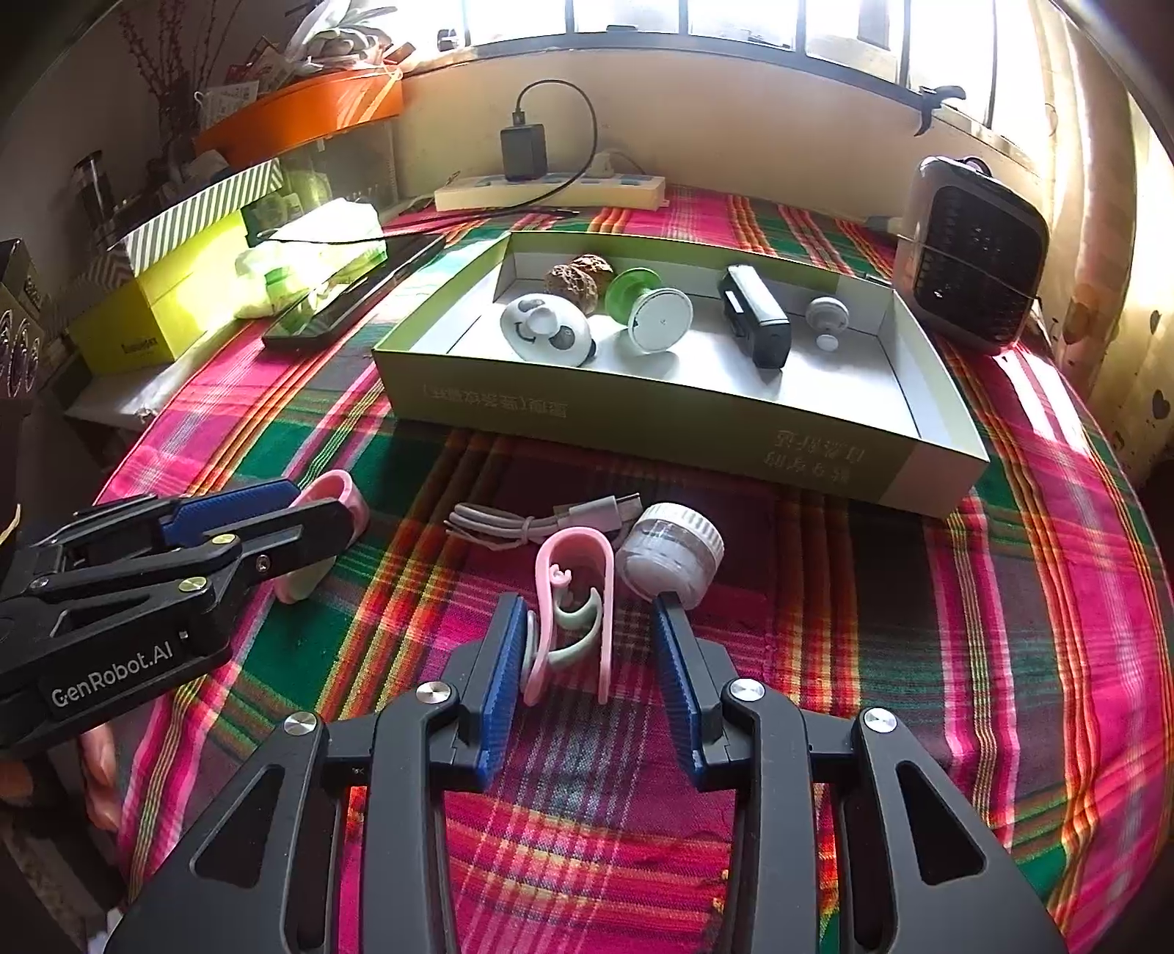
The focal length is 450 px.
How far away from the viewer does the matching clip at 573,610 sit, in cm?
Around 12 centimeters.

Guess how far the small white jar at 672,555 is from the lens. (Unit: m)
0.11 meters.

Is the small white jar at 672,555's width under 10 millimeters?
no

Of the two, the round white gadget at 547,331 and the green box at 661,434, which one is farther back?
The round white gadget is more distant.

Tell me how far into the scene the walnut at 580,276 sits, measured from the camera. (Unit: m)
Approximately 0.22 meters.

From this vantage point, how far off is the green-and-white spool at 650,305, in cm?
19 centimeters or so.

